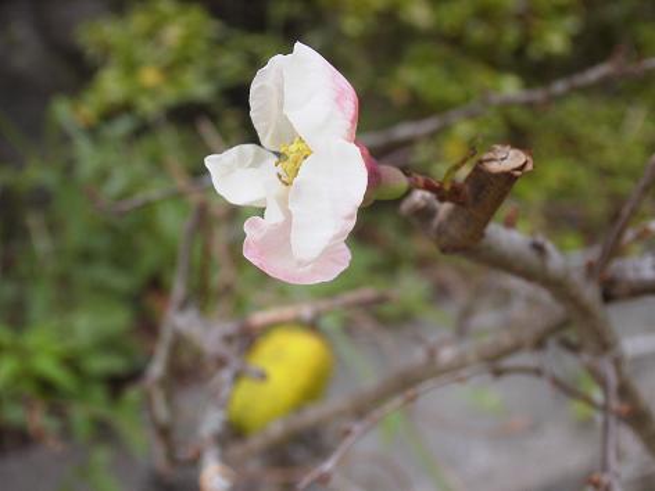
Tell me the distance from the camera to the pink-tinged petal @ [326, 199].
=> Roughly 17.3 centimetres from the viewpoint.
The pink-tinged petal @ [326, 199] — how long is it?
=> My estimate is 2.0 centimetres.
How far does the white flower extend at its longest?
=> It comes to about 3.8 centimetres.
